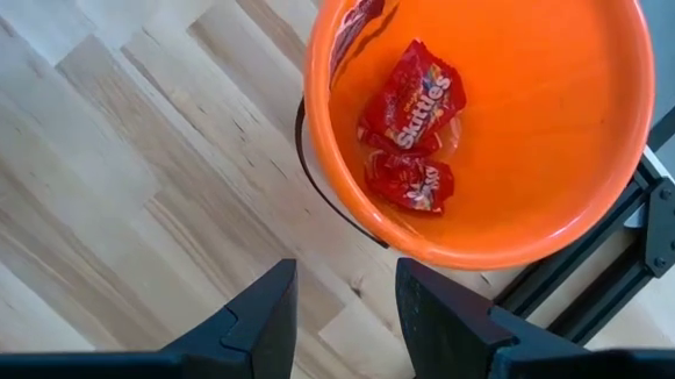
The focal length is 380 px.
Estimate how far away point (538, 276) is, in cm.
31.3
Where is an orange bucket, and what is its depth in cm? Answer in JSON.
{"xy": [550, 57], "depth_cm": 21.5}
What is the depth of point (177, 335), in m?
0.299
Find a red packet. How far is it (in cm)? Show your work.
Pixel: (421, 99)
Edge pixels: (386, 150), (447, 65)
Size in the image = sqrt((447 - 386)^2 + (150 - 65)^2) = 105 px
Actual size: about 7.5 cm
Distance = focal length * actual size / size in the image = 380 * 7.5 / 105 = 27.1 cm
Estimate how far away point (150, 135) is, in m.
0.287
